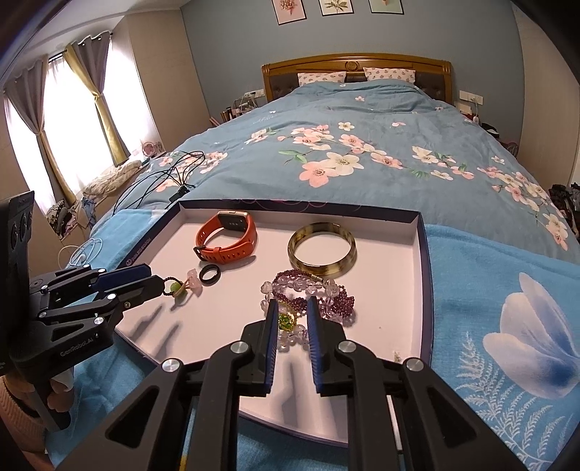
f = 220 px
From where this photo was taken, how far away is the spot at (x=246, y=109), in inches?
81.6 inches
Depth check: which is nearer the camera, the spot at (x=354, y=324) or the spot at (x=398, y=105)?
the spot at (x=354, y=324)
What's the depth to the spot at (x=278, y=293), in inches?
6.7 inches
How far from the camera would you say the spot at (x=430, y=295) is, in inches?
4.8 inches
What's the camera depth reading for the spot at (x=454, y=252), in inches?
6.6 inches
